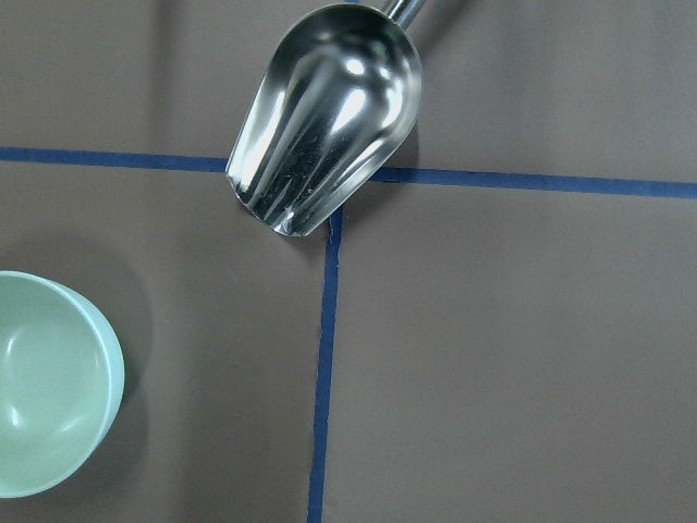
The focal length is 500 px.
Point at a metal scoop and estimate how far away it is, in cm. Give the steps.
Pixel: (334, 106)
Opposite edges: (263, 77), (403, 140)
Size in pixels = √((403 - 263)² + (140 - 77)²) = 154 px
Physical size ≈ 9.7 cm
Distance = focal length · physical size / size in pixels = 500 · 9.7 / 154 = 31.5 cm
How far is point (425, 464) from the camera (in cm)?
33.9
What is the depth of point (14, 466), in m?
0.327
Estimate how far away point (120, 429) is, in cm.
35.5
